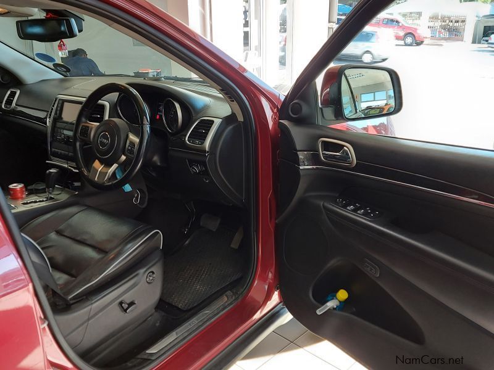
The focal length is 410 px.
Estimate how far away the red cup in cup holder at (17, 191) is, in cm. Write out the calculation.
Endpoints: (8, 191), (25, 191)
Actual size ~ 8.0 cm
Size in pixels = 25 - 8 = 17 px
Distance from the camera = focal length * actual size / size in pixels = 410 * 8.0 / 17 = 192.9 cm
